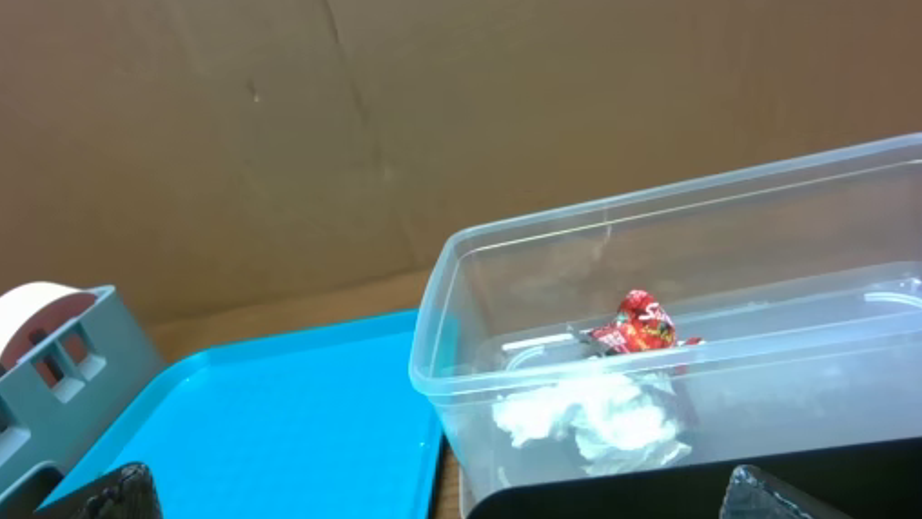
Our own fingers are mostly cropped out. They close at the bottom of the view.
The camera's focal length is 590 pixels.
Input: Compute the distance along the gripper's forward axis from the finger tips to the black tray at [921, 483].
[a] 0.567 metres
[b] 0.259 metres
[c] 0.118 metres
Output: c
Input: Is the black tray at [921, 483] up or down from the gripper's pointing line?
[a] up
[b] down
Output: b
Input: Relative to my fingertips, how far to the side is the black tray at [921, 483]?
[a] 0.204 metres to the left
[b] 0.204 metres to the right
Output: b
